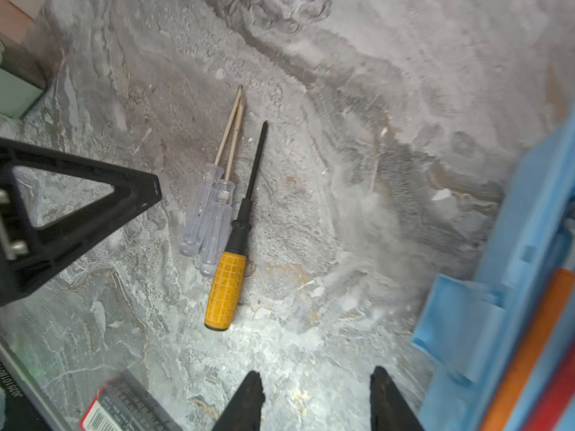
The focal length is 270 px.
Side of the screwdriver at (230, 273) with respect to the end effector: left or right? Return JSON. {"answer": "left"}
What forward advance puts the fingertips level with the screwdriver at (230, 273), in inches? Return JSON. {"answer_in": 4.2}
